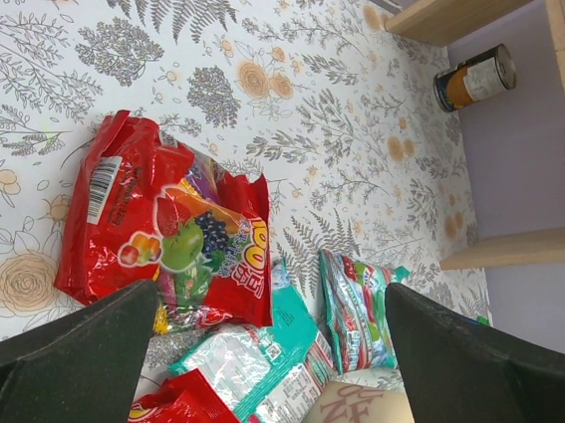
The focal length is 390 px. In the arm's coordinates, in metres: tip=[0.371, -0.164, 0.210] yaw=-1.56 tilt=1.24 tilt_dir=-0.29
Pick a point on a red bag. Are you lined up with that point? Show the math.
Red bag: at (140, 224)
Where the gripper would land if it went straight down: (104, 312)
Offset right in the image: about -0.002 m
Offset up in the image: about 0.054 m
Image right, in the arm's axes = (cos(yaw), sin(yaw)) = (cos(-1.56), sin(-1.56)) = (0.011, -1.000)
Image up, in the arm's axes = (-sin(yaw), cos(yaw)) = (1.000, 0.011)
Move = offset right * image right + offset up * image up = -0.002 * (0.011, -1.000) + 0.054 * (1.000, 0.011) = (0.054, 0.003) m
Goal = tip + move = (0.371, -0.164) + (0.054, 0.003) = (0.425, -0.161) m
Distance to move = sqrt(0.054^2 + 0.003^2) = 0.054 m
Lined up (within 0.02 m)? 0.054 >= 0.02, so no
